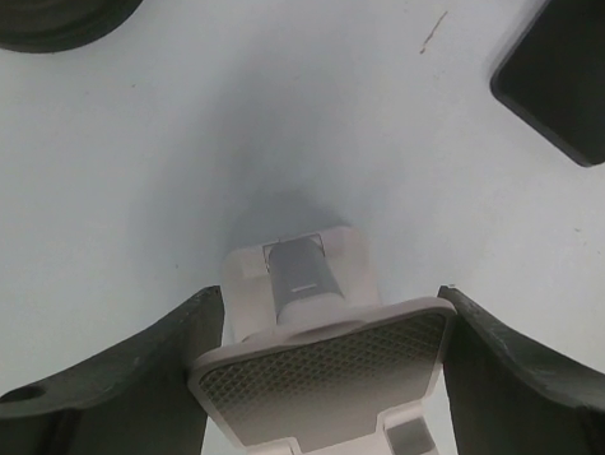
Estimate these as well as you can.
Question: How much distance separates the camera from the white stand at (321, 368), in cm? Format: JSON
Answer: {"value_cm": 12.3}

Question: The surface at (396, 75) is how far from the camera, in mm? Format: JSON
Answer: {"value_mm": 239}

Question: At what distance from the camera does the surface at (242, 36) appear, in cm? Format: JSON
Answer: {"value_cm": 23.6}

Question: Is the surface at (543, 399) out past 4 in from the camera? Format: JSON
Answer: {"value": false}

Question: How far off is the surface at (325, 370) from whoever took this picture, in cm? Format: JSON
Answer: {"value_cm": 12.3}

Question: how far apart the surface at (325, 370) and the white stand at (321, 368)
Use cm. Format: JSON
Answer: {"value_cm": 0.1}

